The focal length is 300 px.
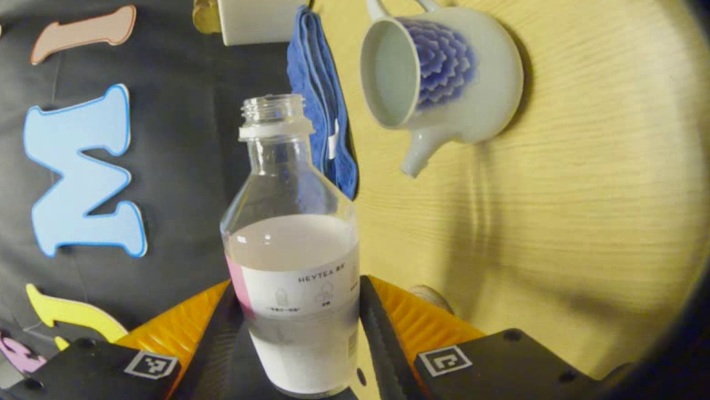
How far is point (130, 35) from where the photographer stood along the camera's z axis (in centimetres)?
34.8

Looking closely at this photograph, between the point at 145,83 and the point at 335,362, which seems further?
the point at 145,83

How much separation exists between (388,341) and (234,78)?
53.7cm

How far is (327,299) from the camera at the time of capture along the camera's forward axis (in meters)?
0.107

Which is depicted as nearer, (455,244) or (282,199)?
(282,199)

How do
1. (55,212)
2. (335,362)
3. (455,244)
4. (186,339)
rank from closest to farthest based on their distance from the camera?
(186,339) < (335,362) < (455,244) < (55,212)

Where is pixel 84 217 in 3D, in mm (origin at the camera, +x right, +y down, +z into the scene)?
(-485, 64, 364)

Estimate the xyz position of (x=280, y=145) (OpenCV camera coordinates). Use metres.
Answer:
(-0.028, -0.023, 0.103)

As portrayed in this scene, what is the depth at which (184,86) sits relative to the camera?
1.395 feet

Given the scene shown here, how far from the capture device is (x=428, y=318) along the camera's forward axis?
0.348 feet

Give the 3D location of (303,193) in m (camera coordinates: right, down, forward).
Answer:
(-0.019, -0.003, 0.107)

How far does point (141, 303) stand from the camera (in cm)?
41.3

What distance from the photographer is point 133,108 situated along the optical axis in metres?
0.393

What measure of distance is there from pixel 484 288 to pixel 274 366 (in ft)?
0.469

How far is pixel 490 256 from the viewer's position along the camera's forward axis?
17.8 centimetres

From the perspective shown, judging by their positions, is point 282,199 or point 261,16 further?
point 261,16

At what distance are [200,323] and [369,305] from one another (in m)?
0.070

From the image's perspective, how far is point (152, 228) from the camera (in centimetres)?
41.9

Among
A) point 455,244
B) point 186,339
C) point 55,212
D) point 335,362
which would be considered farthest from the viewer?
point 55,212

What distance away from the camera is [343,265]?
0.362ft

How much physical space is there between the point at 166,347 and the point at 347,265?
76mm

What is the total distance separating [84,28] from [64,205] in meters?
0.441

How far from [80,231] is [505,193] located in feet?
2.069
